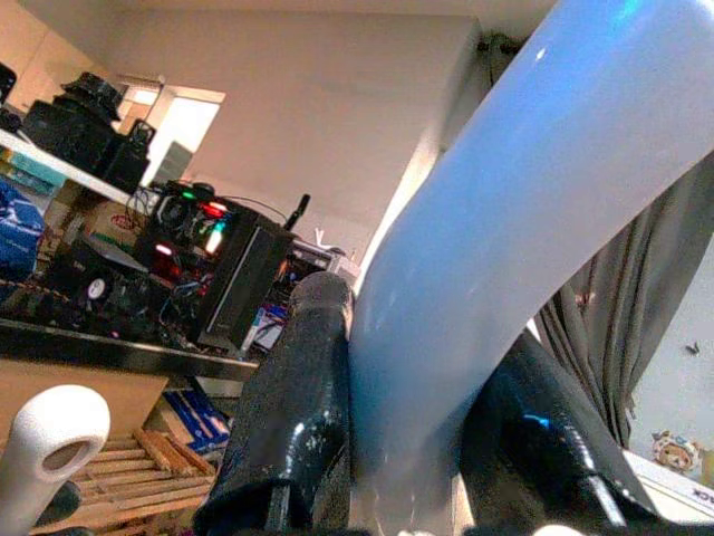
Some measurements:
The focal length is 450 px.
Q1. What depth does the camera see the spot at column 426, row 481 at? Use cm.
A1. approx. 7.3 cm

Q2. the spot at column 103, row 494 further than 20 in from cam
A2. yes

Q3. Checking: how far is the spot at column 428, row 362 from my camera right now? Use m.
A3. approx. 0.062 m

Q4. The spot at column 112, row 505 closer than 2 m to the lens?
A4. yes

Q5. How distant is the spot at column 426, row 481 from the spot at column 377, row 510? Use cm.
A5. approx. 1.0 cm

